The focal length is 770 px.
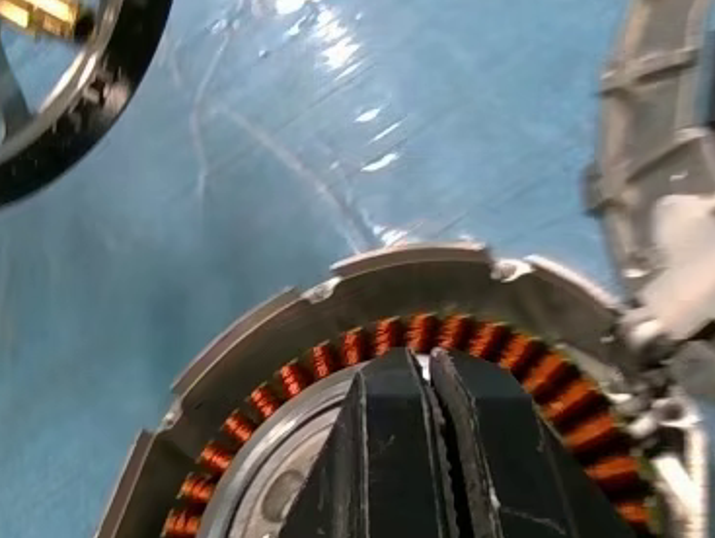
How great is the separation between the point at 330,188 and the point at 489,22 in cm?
6.0

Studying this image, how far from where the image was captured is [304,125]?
0.21m

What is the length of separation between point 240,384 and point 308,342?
14mm

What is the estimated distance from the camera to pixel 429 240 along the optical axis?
0.17m

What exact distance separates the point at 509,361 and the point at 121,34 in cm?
8.2

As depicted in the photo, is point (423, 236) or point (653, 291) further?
point (423, 236)

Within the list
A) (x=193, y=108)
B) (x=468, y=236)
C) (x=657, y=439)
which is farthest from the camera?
(x=193, y=108)

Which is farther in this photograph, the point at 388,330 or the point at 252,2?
the point at 252,2

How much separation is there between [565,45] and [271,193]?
80 mm

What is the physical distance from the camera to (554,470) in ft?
0.23

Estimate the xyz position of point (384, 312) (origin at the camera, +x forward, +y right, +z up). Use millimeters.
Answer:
(133, 5, -8)

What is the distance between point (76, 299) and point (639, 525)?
0.17m

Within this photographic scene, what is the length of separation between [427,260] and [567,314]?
0.082ft

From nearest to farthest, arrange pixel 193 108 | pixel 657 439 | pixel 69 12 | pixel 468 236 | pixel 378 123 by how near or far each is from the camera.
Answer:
pixel 657 439, pixel 69 12, pixel 468 236, pixel 378 123, pixel 193 108

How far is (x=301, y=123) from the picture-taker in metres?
0.21

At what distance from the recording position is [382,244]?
0.17 m

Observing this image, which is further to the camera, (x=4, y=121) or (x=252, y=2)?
(x=252, y=2)

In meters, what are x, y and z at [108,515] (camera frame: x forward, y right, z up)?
(0.123, -0.041, -0.041)

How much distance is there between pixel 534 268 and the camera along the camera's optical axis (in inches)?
4.45

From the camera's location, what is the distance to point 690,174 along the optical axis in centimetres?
9.7

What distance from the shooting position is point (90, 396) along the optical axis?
7.31 inches

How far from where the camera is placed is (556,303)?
11.2 cm

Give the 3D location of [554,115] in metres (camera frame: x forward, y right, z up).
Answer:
(0.170, 0.043, 0.033)
